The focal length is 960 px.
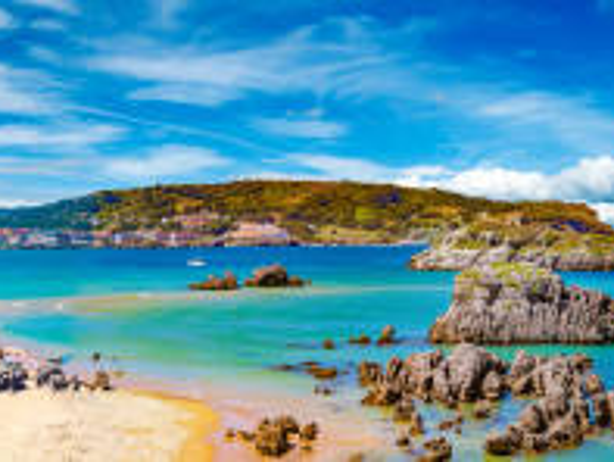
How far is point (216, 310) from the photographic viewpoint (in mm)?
71492

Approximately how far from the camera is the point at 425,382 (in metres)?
32.4

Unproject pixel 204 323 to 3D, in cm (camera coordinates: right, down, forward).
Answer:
(-656, 591, 6189)

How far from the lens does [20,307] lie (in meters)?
77.7

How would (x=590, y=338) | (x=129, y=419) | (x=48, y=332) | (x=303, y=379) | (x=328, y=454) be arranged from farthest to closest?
1. (x=48, y=332)
2. (x=590, y=338)
3. (x=303, y=379)
4. (x=129, y=419)
5. (x=328, y=454)

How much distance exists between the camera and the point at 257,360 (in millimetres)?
43365

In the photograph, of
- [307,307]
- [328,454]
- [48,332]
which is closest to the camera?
[328,454]

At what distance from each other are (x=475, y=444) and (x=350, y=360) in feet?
59.1

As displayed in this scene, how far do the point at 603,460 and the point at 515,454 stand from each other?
2.14 meters

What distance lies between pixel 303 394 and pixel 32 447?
11023 millimetres

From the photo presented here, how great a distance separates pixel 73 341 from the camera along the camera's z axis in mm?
52518

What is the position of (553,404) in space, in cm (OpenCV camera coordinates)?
(691, 484, 2662)

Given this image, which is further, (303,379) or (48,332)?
(48,332)

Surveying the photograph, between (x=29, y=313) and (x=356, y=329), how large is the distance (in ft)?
90.5

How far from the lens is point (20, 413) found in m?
30.4

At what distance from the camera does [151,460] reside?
81.1 ft

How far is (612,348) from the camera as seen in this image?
47.1 metres

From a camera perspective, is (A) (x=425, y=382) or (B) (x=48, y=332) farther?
(B) (x=48, y=332)

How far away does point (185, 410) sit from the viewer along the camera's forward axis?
31.8 meters

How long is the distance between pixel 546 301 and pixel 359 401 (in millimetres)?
20137

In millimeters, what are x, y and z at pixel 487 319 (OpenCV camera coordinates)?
(9338, 4577, 49086)

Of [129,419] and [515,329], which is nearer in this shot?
[129,419]

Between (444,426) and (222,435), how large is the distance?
20.8ft
